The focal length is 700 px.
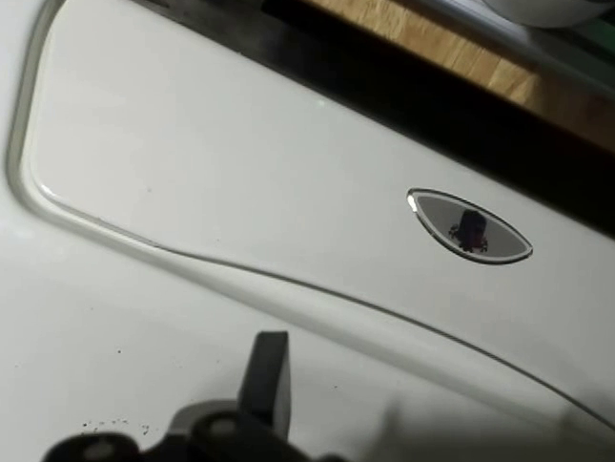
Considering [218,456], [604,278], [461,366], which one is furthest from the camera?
[604,278]

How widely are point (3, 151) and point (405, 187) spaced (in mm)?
236

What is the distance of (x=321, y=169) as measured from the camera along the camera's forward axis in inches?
17.26

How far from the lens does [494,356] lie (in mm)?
441

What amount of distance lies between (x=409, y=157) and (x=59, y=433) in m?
0.275

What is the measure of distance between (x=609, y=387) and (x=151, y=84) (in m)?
0.356

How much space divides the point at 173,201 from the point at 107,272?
54 millimetres

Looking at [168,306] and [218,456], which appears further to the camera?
[168,306]

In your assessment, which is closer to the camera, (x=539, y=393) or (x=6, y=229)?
(x=6, y=229)

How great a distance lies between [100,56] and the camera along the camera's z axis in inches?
16.49

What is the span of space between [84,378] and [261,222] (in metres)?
0.137

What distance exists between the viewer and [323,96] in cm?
45.4

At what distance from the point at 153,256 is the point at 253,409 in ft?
0.945

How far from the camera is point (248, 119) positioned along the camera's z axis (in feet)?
1.422

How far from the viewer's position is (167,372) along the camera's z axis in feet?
1.356

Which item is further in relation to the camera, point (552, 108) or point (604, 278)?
point (552, 108)

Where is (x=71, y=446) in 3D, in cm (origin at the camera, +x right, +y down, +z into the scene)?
(-3.7, 3.4, 11.0)

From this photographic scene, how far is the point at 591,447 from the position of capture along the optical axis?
452 millimetres

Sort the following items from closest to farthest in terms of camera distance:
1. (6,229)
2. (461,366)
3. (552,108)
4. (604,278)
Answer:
(6,229)
(461,366)
(604,278)
(552,108)

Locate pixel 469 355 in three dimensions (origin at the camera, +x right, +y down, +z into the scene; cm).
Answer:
(10.3, 7.9, 43.7)

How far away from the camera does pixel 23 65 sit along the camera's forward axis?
0.406 metres

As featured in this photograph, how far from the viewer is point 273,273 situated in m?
0.414

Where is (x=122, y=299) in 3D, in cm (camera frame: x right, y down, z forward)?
(-10.4, 3.9, 40.0)
